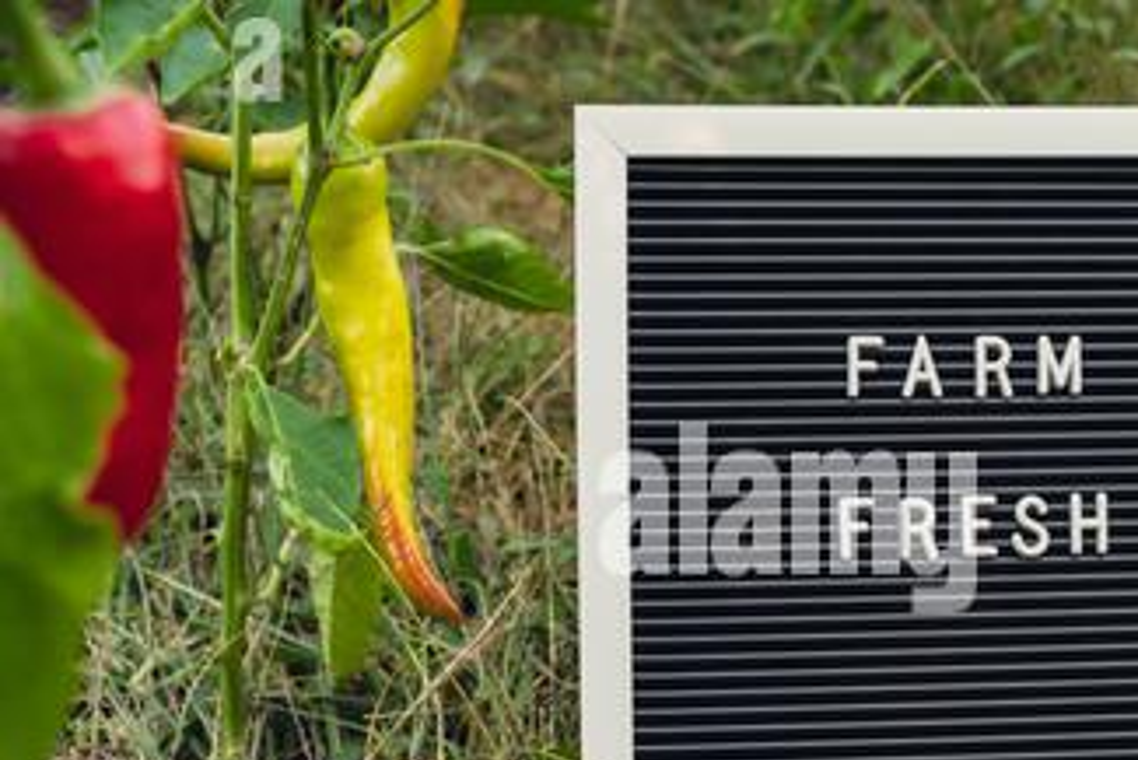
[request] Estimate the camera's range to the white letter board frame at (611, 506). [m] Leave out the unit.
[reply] 1.27
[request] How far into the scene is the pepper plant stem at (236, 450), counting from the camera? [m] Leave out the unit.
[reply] 1.32
